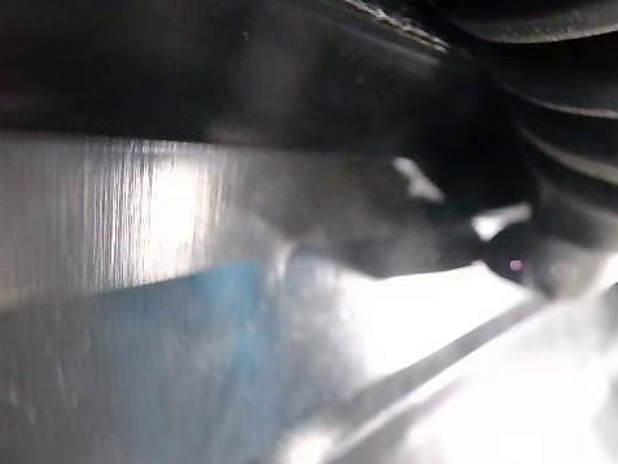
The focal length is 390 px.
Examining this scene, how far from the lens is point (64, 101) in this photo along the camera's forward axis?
70 mm

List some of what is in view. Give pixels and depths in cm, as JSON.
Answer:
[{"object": "housing", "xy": [179, 53], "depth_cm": 6.9}]

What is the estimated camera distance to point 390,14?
0.06 metres

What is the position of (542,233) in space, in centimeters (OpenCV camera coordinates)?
(5.8, 0.0, 9.3)

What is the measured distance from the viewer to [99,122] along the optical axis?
7.6 cm

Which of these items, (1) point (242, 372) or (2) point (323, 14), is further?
(1) point (242, 372)

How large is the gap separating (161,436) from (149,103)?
6.4 centimetres

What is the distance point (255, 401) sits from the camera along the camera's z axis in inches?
3.55

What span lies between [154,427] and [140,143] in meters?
0.06

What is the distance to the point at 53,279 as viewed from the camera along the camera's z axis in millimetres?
74

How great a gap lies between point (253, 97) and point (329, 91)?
0.050 ft

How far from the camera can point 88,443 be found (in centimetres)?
7.3

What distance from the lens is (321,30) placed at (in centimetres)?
6.7

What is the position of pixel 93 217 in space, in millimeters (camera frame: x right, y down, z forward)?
(-40, -2, 77)

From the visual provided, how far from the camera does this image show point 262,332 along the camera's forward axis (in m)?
0.09

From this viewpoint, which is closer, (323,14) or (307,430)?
(323,14)
